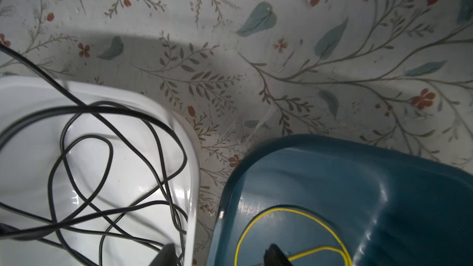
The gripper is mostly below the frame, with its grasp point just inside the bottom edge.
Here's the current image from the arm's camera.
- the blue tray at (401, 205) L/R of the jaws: Right.
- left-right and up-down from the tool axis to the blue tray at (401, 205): 0.16 m to the right; 0.02 m down.
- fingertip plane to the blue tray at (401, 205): 0.06 m.
